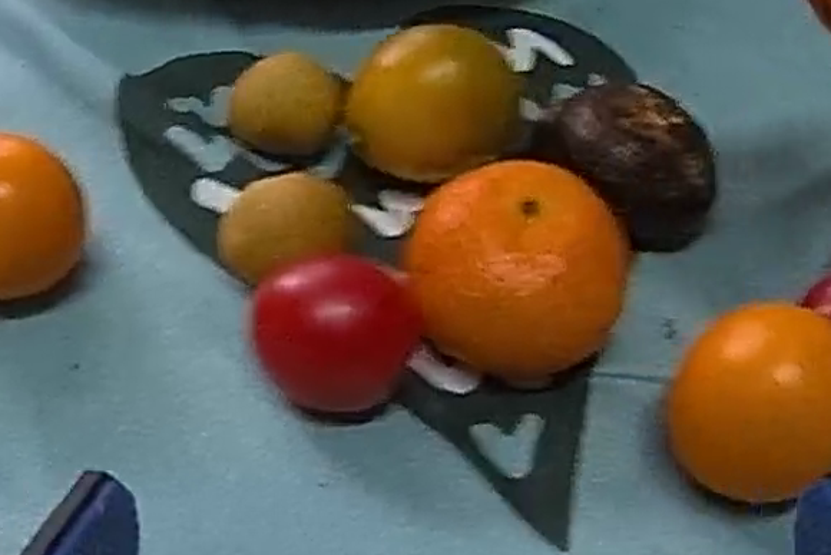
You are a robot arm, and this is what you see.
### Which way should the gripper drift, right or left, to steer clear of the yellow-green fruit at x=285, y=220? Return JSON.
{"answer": "right"}

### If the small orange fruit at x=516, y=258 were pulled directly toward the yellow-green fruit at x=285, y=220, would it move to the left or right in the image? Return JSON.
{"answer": "left"}

